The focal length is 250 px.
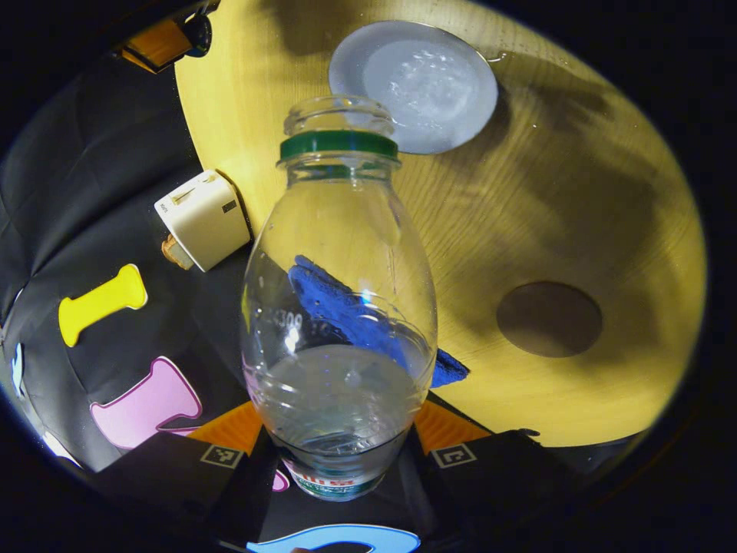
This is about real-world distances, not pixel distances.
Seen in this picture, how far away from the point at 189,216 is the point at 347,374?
405 millimetres

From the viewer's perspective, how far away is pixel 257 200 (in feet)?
1.156

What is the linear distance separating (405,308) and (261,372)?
56mm

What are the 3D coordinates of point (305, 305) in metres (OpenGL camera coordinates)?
(-0.018, -0.010, -0.070)

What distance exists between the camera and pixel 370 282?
0.073 metres

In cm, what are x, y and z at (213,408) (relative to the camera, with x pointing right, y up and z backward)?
(-23.9, -24.4, -28.3)

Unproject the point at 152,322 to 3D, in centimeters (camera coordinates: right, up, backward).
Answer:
(-40.9, -10.1, -32.8)

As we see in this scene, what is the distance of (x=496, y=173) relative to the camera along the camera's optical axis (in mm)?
102

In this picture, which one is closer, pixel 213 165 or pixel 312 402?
pixel 312 402

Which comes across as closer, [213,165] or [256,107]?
[256,107]

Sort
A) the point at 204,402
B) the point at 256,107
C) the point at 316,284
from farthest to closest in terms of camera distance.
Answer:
the point at 204,402
the point at 256,107
the point at 316,284

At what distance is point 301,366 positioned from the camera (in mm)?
72

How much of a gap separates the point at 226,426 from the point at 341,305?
0.288 ft

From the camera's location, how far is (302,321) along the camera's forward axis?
0.071 m

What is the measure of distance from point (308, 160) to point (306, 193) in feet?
0.044

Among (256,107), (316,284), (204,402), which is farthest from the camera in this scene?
(204,402)

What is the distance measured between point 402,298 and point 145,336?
49.8 centimetres

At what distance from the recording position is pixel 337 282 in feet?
0.232

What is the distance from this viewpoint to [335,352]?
0.236 ft

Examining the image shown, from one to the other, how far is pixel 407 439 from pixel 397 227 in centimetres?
10.2

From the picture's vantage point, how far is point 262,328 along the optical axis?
0.072 m

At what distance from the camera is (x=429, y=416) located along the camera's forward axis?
99 mm

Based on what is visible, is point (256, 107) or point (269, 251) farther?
point (256, 107)
